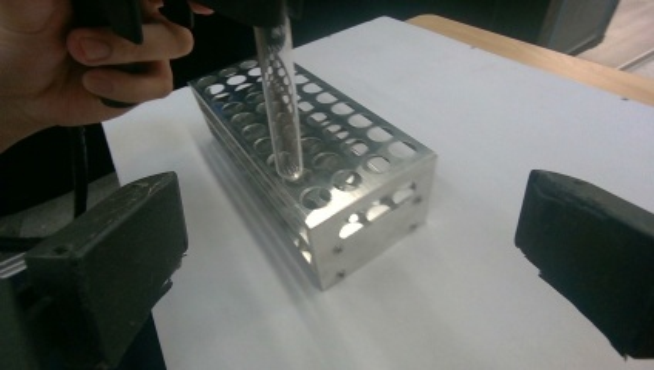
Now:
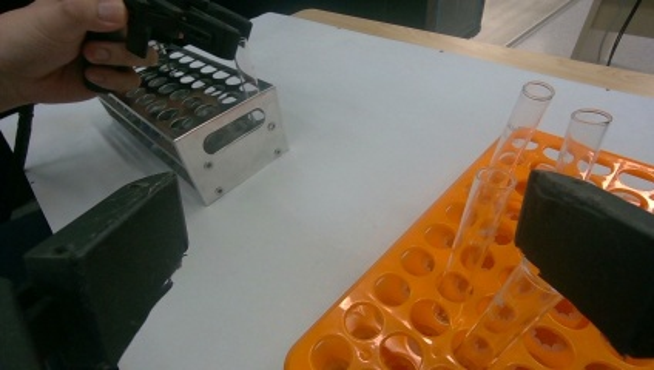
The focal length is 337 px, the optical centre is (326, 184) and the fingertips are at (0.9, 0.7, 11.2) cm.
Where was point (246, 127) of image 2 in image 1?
[388, 200]
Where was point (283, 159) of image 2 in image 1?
[417, 235]
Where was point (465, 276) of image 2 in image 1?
out of view
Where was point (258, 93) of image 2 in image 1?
[416, 162]
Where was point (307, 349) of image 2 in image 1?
out of view
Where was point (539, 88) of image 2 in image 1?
out of view
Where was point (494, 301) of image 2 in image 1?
out of view
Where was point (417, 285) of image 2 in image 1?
out of view
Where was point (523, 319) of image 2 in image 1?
out of view
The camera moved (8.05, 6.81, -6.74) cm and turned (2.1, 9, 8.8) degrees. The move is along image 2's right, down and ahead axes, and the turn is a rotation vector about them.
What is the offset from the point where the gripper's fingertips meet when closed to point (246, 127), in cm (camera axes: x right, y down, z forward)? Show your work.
Same point in image 1: (388, 200)
Lens distortion: small
Without the rotation = (388, 200) rotated by (-2.1, -9, -8.8) degrees = (337, 206)
Shift in x = 337 - 246 = 91 px
Pixels from centre = 337 - 326 = 11 px
Depth = (focal length * move right - pixels from centre * move ahead) / shift = (337 * 8.05 - 11 * (-6.74)) / 91 = (2712.85 - (-74.14)) / 91 = 2786.99 / 91 = 30.6 cm
Right of the camera = (x - centre x) * depth / focal length = (246 - 326) * 30.6 / 337 = -7.3 cm
Down from the camera = (y - centre y) * depth / focal length = (127 - 184) * 30.6 / 337 = -5.2 cm
Offset = (right, down, depth) - fingertips = (-7.3, -5.2, 30.6) - (0.9, 0.7, 11.2) = (-8.2, -5.9, 19.4) cm
Is that point where the fingertips would close? no
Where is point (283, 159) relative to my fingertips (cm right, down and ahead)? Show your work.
Same point in image 1: (417, 235)
Lens distortion: small
Without the rotation = (417, 235) rotated by (-2.1, -9, -8.8) degrees = (370, 236)
Shift in x = 370 - 283 = 87 px
Pixels from centre = 370 - 326 = 44 px
Depth = (focal length * move right - pixels from centre * move ahead) / shift = (337 * 8.05 - 44 * (-6.74)) / 87 = (2712.85 - (-296.56)) / 87 = 3009.41 / 87 = 34.6 cm
Right of the camera = (x - centre x) * depth / focal length = (283 - 326) * 34.6 / 337 = -4.4 cm
Down from the camera = (y - centre y) * depth / focal length = (159 - 184) * 34.6 / 337 = -2.6 cm
Offset = (right, down, depth) - fingertips = (-4.4, -2.6, 34.6) - (0.9, 0.7, 11.2) = (-5.3, -3.3, 23.4) cm
Is that point where the fingertips would close? no
